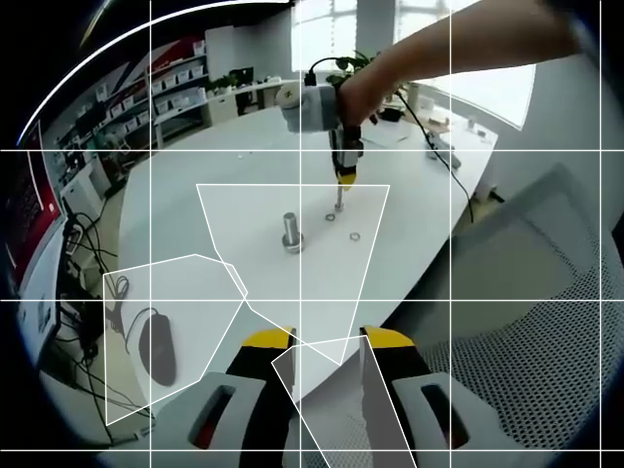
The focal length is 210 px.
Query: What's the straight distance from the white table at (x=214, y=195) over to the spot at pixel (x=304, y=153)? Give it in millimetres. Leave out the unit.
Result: 287
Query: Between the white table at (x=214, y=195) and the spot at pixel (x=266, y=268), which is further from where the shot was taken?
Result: white table at (x=214, y=195)
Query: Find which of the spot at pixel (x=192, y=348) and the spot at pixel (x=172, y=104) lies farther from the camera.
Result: spot at pixel (x=172, y=104)
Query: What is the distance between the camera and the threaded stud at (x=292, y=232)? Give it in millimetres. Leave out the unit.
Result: 306
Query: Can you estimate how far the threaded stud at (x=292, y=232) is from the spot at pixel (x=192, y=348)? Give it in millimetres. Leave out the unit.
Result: 233
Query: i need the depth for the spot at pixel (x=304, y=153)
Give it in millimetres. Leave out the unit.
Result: 577
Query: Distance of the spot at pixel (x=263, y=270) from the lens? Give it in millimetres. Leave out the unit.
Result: 309
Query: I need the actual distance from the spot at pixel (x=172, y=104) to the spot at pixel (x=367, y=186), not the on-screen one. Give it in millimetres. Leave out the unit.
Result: 5591
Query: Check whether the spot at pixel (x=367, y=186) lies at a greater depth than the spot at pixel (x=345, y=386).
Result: yes
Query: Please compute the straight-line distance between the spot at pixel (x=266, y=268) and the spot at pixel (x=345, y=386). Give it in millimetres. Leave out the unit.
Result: 207
